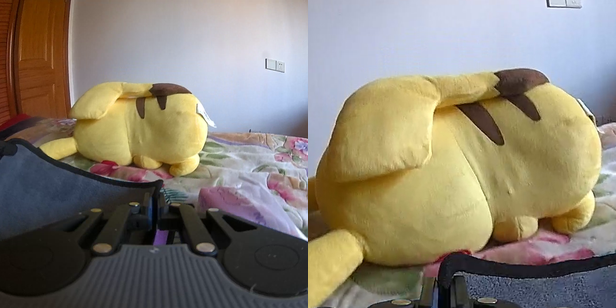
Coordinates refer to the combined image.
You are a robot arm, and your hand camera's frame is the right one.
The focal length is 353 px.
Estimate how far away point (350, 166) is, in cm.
34.5
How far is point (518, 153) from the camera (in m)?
0.423
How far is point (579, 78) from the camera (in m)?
1.439
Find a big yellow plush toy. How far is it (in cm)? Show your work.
Pixel: (453, 169)
Endpoints: (383, 78), (436, 260)
Apparent size = √((436 - 383)² + (260 - 78)²) = 190 px
Actual size ≈ 22.3 cm
Depth = focal length · actual size / apparent size = 353 · 22.3 / 190 = 41.4 cm
